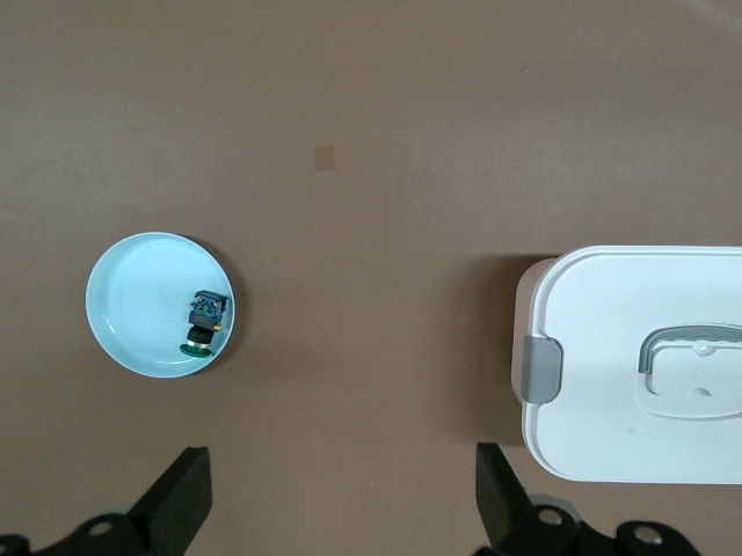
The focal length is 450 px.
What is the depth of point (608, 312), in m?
0.421
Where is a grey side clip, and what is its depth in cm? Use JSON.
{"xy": [540, 368], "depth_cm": 42.5}
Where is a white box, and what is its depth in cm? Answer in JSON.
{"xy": [603, 348], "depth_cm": 42.6}
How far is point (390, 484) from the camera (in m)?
0.611
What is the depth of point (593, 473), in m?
0.445
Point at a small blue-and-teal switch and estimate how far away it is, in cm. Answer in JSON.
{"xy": [205, 321], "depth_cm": 54.4}
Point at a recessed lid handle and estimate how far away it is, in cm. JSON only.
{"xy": [696, 334], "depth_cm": 42.8}
